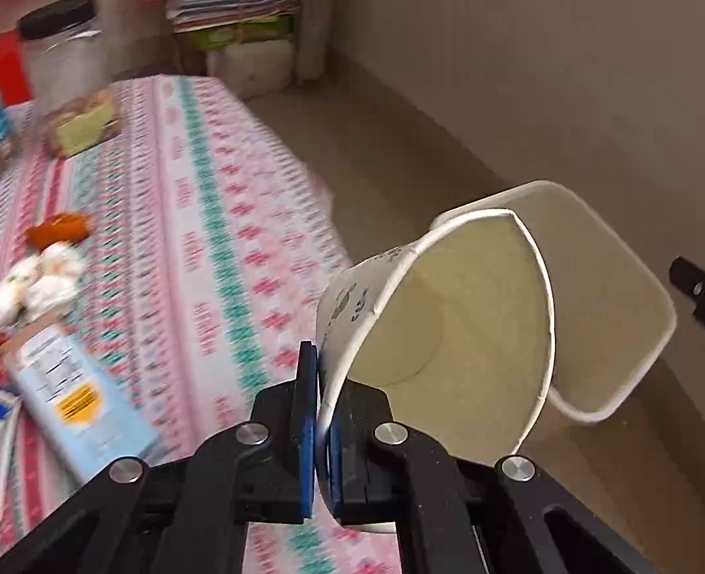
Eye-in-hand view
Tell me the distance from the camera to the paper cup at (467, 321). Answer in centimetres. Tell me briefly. Roughly 15.3cm.
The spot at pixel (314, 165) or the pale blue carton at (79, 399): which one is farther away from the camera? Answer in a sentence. The spot at pixel (314, 165) is more distant.
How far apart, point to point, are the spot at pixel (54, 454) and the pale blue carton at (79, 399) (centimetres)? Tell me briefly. Roughly 5.3cm in a straight line.
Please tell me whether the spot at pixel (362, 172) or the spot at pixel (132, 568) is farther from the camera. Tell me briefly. The spot at pixel (362, 172), I'd say.
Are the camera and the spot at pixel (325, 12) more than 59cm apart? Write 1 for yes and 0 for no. 1
